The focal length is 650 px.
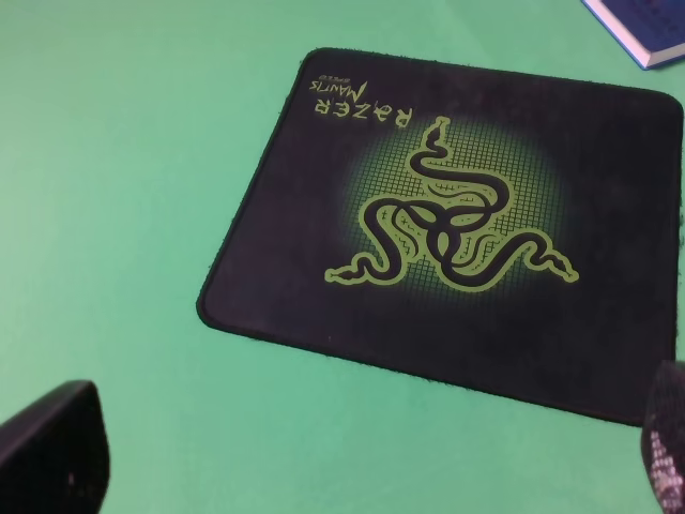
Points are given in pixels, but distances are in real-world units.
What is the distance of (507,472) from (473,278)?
114 millimetres

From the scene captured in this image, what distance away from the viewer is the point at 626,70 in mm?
480

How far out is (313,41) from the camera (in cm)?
51.6

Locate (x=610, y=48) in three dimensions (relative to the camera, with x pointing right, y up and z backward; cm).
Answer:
(19.6, 16.0, -49.2)

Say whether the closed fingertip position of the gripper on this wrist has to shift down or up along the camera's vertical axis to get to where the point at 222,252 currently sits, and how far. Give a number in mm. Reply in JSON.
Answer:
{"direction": "up", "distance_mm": 36}

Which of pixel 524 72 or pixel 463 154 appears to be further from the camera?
pixel 524 72

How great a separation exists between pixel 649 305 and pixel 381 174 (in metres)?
0.18

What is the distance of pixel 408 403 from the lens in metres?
0.36

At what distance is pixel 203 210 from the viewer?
0.44 meters

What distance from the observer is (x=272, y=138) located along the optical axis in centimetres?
46.6

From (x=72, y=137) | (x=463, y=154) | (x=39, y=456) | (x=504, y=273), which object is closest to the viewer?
(x=39, y=456)

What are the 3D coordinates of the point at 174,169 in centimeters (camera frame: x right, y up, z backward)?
(-12.2, 6.4, -45.6)

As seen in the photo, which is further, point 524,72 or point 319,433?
point 524,72

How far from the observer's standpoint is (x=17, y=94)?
0.50 meters

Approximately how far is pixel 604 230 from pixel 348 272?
162 millimetres

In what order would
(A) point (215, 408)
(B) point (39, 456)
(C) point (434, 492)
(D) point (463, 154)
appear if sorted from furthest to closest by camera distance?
(D) point (463, 154), (A) point (215, 408), (C) point (434, 492), (B) point (39, 456)

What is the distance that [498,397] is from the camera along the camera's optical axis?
36.0 cm

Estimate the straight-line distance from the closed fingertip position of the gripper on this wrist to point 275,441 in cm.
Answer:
24.4

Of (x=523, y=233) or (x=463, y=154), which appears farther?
(x=463, y=154)

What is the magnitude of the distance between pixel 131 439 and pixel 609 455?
0.08 metres

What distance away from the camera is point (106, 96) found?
1.627 feet

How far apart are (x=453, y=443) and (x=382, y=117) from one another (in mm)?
237

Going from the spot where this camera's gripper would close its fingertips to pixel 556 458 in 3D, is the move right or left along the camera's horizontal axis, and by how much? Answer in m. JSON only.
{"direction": "right", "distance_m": 0.105}

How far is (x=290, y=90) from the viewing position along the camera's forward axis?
489mm

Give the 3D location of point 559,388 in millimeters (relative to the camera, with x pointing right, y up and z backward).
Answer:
(116, -70, -360)

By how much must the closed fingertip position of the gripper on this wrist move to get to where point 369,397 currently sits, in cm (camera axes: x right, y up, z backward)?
(0.8, -4.6, -24.0)

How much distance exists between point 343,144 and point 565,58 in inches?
7.18
